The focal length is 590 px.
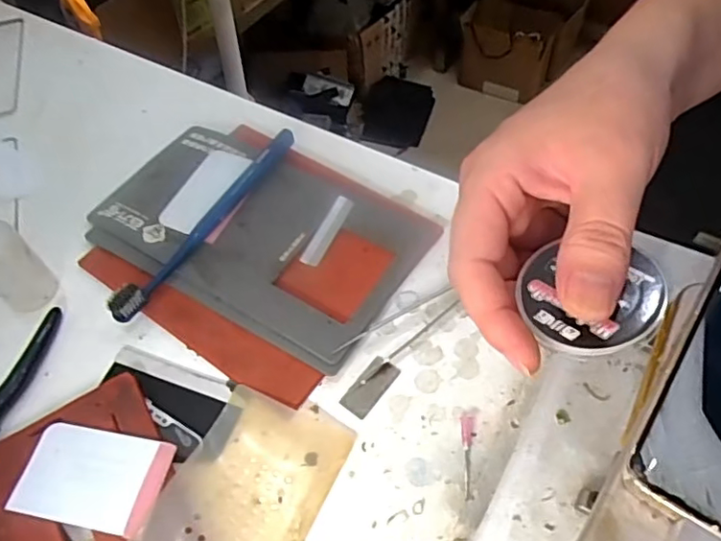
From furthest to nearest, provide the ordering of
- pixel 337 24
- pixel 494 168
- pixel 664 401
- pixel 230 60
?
pixel 337 24 → pixel 230 60 → pixel 494 168 → pixel 664 401

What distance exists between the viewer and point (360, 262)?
40.1 centimetres

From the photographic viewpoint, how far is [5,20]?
0.601 metres

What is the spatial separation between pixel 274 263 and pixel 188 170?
0.376ft

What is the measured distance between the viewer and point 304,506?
32.1cm

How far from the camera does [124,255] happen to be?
41.3 centimetres

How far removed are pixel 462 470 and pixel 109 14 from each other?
30.50 inches

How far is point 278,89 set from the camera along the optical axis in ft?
4.481

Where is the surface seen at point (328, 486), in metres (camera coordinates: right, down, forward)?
(-0.018, 0.119, 0.326)

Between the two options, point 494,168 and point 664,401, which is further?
point 494,168

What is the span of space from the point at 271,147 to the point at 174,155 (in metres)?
0.084

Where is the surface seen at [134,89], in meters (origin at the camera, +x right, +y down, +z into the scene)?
(-0.201, -0.161, 0.528)

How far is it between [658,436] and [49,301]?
37.4 cm

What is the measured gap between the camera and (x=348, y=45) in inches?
56.47

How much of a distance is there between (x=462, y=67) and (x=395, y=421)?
134.8 centimetres

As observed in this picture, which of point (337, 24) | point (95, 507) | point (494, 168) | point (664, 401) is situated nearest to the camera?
point (664, 401)

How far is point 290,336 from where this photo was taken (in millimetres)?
370

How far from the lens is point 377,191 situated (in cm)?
44.3

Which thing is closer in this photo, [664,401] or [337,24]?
[664,401]

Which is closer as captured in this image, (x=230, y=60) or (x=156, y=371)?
(x=156, y=371)

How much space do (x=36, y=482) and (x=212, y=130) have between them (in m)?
0.281

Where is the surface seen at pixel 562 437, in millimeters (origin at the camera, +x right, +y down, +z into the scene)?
(86, 71, 251)

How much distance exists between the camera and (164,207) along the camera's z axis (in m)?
0.433
